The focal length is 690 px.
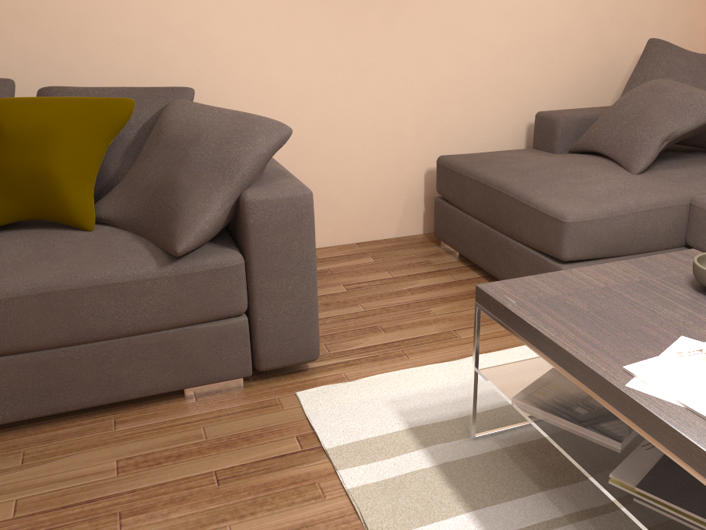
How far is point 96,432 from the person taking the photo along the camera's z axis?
2407 millimetres

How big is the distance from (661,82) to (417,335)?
1.93m

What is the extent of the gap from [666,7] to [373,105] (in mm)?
2107

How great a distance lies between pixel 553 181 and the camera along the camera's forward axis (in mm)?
3228

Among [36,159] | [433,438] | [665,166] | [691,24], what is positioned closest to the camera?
[433,438]

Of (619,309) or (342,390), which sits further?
(342,390)

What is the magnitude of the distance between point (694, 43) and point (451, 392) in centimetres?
340

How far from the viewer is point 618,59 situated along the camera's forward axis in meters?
4.41

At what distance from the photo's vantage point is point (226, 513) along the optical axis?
2.01 m

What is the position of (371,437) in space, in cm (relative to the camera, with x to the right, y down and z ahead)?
(6, 58, 232)

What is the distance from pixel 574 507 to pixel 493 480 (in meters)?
0.24

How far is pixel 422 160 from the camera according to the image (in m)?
4.18

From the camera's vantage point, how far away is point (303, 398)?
256cm

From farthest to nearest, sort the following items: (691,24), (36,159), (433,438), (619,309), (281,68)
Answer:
(691,24) > (281,68) > (36,159) > (433,438) > (619,309)

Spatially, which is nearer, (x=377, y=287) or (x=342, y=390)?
(x=342, y=390)

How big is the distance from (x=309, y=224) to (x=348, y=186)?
63.2 inches

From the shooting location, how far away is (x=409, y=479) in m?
2.11

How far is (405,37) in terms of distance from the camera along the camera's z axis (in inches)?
153

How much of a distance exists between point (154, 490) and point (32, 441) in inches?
21.8

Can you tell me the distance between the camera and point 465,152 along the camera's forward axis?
4261 millimetres

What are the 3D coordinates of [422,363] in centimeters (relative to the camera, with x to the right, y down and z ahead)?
(28, 40, 280)

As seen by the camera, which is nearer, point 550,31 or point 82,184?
point 82,184

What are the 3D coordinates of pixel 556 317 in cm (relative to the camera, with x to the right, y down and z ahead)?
(56, 14, 188)
